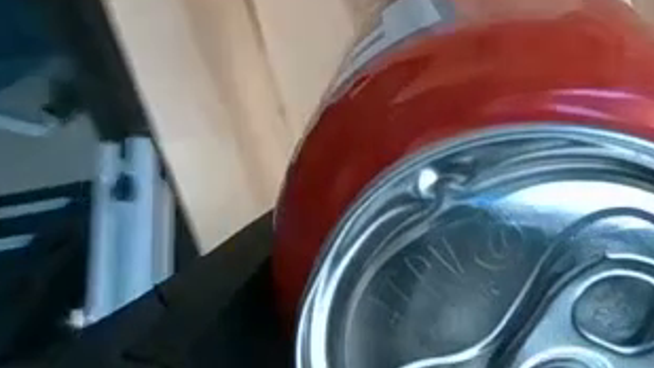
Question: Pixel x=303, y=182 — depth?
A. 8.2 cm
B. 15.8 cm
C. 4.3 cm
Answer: A. 8.2 cm

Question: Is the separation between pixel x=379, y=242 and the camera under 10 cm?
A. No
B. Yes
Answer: B. Yes

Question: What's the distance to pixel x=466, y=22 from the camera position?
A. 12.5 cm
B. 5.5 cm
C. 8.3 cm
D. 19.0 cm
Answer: C. 8.3 cm

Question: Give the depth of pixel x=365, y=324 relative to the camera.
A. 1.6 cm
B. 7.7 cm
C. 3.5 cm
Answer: B. 7.7 cm

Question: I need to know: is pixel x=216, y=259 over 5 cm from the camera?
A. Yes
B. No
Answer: A. Yes

